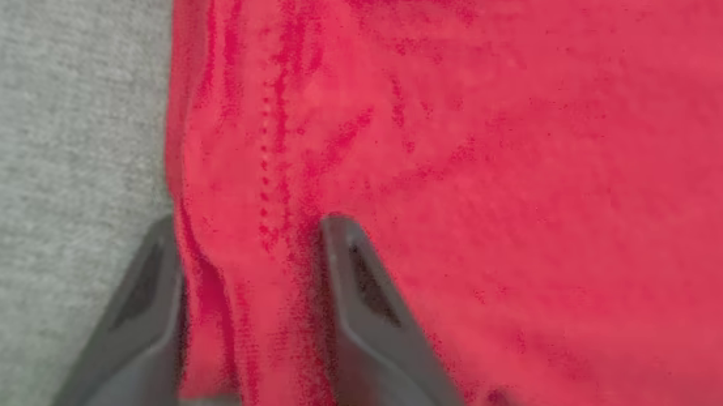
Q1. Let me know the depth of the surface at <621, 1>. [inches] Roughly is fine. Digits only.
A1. 5

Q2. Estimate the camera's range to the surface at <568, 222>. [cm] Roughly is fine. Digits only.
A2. 12

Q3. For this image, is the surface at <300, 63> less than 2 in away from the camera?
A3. no

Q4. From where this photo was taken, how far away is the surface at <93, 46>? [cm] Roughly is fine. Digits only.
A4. 10

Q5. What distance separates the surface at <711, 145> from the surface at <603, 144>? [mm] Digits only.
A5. 23

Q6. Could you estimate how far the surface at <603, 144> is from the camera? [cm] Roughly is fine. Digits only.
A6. 12

